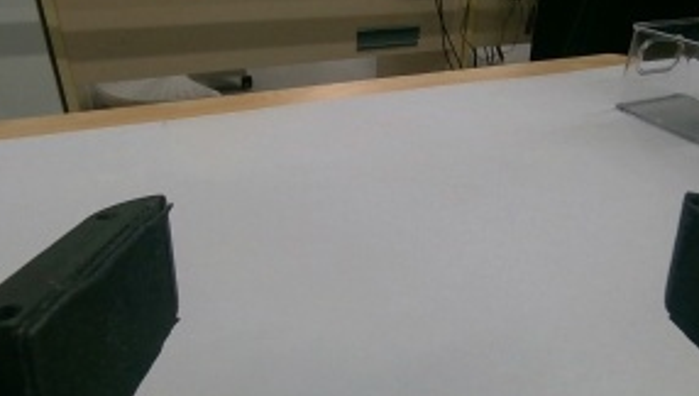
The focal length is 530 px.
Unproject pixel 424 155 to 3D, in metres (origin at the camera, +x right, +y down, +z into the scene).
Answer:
(0.053, -0.030, 0.374)

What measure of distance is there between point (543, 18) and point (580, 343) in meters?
1.468

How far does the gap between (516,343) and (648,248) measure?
11.5cm

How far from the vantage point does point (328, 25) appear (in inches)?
59.69

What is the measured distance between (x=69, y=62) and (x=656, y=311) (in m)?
1.405

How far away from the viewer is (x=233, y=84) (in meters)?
2.012

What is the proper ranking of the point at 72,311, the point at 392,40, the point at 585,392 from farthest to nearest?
the point at 392,40 > the point at 585,392 > the point at 72,311

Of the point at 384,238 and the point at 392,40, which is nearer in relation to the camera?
the point at 384,238

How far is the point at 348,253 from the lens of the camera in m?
0.273

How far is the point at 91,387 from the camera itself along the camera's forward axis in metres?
0.068

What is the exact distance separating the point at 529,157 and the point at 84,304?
1.143 feet

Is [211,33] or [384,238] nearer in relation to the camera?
[384,238]

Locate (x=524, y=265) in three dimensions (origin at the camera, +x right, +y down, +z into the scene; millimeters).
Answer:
(88, 34, 266)

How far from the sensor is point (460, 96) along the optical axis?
48.0 cm

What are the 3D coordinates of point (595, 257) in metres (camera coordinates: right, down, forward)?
(0.127, 0.031, 0.272)

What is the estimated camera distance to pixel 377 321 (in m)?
0.231

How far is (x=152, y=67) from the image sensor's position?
1.389 meters

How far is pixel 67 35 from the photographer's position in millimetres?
1273

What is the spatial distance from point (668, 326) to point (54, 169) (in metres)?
0.355

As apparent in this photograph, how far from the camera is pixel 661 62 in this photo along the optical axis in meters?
0.413

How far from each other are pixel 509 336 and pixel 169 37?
1345 mm

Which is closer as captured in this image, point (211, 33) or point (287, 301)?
point (287, 301)

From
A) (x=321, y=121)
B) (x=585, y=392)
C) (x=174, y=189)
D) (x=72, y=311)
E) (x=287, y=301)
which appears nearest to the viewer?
(x=72, y=311)
